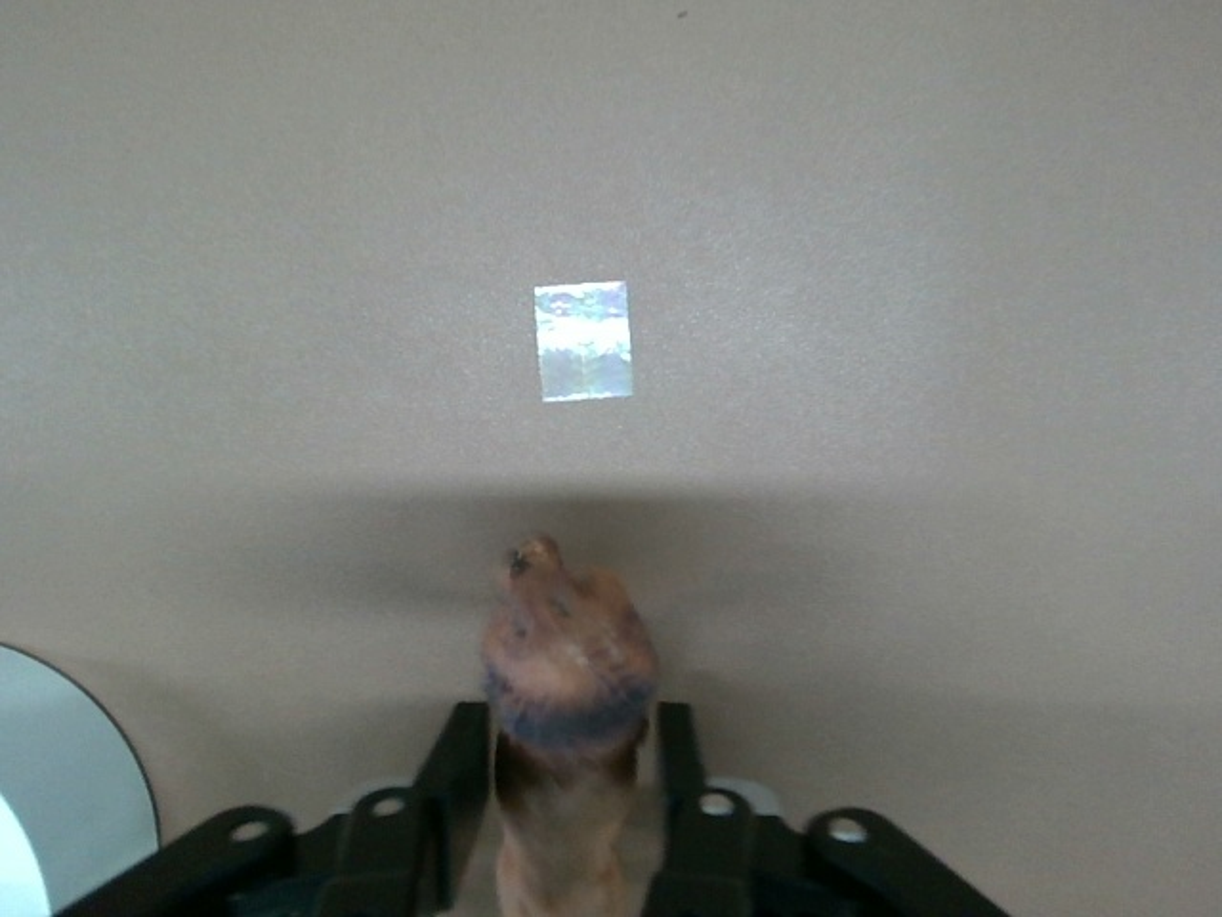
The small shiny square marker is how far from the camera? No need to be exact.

19 centimeters

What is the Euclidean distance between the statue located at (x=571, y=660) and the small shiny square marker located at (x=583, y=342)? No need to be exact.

9 centimeters

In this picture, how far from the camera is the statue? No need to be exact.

13 centimeters

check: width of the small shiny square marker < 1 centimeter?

no

